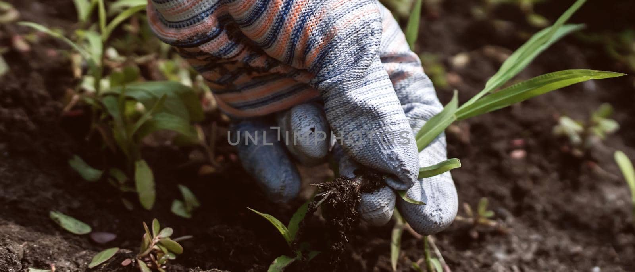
<question>Between the small sprout at (587, 129) and the broad green leaf at (531, 90), which is at greater depth?</question>
<answer>the small sprout</answer>
<question>Quick check: how far is the broad green leaf at (531, 90) from the small sprout at (587, 129)?</question>
<answer>11.8 cm</answer>
